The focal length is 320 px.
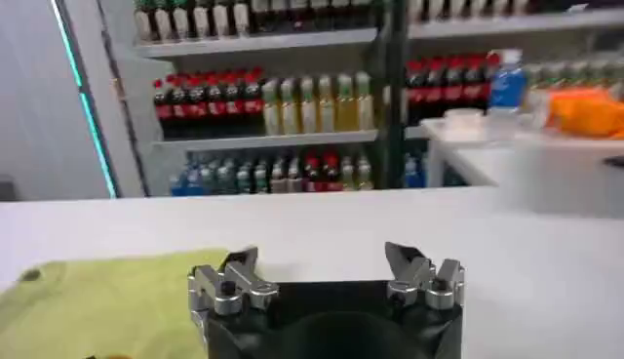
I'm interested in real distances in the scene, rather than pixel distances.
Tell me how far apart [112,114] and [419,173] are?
1746mm

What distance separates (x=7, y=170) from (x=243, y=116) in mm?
1869

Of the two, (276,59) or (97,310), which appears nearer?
(97,310)

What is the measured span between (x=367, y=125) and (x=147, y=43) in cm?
88.4

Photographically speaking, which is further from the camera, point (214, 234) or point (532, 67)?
point (532, 67)

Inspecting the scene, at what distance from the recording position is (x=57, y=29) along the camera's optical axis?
1731 millimetres

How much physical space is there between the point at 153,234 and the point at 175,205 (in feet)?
0.322

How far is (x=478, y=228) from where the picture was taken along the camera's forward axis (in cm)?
42.2

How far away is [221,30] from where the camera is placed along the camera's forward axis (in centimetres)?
117.8

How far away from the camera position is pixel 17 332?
11.91 inches

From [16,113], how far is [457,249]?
2.539 m

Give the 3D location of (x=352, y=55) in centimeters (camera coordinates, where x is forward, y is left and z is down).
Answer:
(146.7, -16.6, -59.3)

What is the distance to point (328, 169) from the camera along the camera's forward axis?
1.302 metres

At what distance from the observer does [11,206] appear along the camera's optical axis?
0.601m

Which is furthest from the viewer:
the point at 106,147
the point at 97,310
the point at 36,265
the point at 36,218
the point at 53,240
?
the point at 106,147

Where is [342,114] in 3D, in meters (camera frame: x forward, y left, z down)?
(1.243, -0.103, -0.272)

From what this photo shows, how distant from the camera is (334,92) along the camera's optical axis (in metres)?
1.245

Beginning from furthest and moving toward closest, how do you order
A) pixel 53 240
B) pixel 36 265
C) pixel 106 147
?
pixel 106 147
pixel 53 240
pixel 36 265

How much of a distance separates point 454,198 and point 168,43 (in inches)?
45.54

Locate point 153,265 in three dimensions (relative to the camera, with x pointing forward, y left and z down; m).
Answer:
(0.389, 0.197, 0.097)

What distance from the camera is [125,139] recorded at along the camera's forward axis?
6.292 feet

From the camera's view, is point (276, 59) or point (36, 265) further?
point (276, 59)

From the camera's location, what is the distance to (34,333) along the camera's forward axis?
300mm
